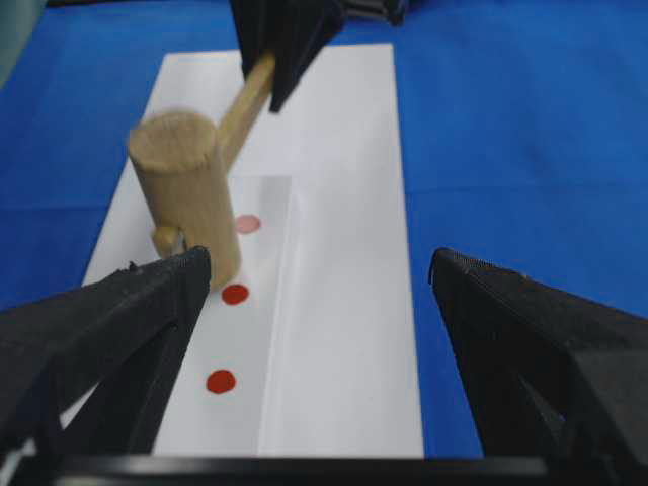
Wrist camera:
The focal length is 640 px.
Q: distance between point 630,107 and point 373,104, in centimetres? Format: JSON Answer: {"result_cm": 20.8}
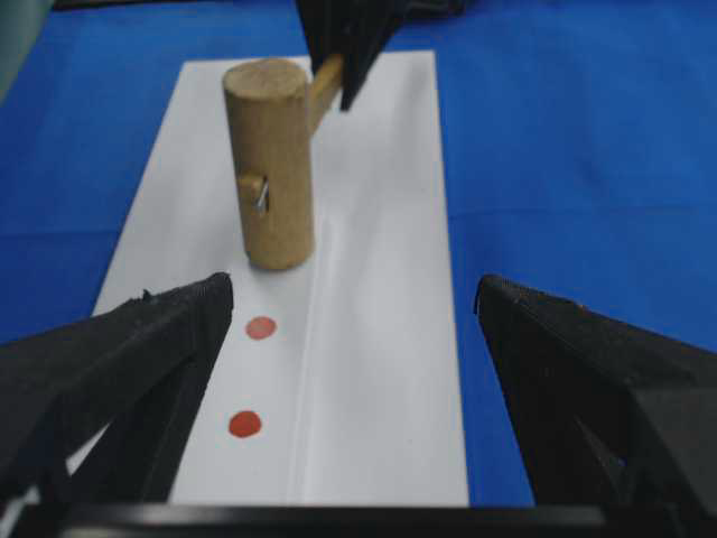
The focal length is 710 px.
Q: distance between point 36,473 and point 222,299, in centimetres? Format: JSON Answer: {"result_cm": 7.3}
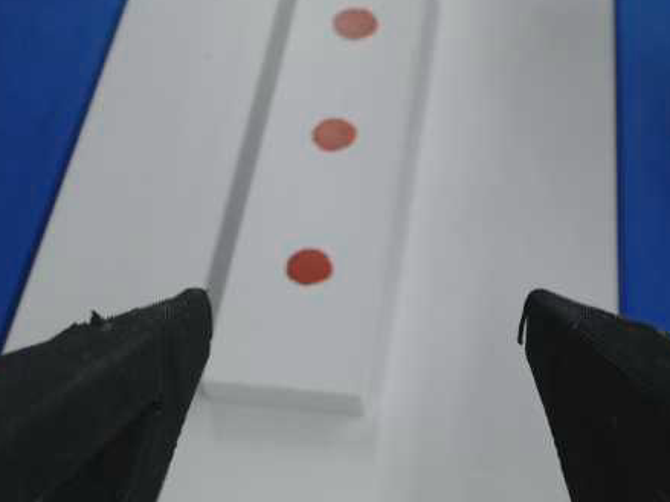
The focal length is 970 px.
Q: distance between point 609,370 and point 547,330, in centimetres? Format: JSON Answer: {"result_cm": 3.0}
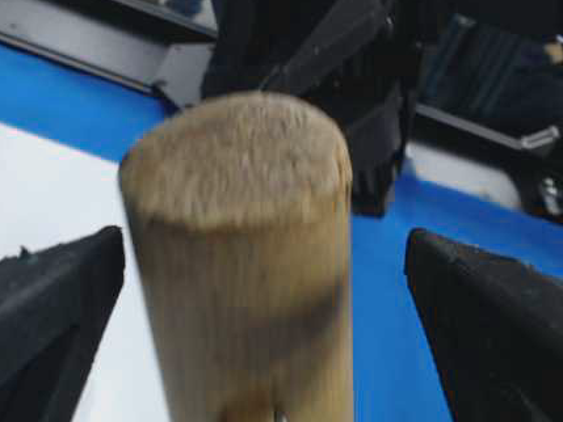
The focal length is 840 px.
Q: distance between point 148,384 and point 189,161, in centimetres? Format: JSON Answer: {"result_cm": 32.8}
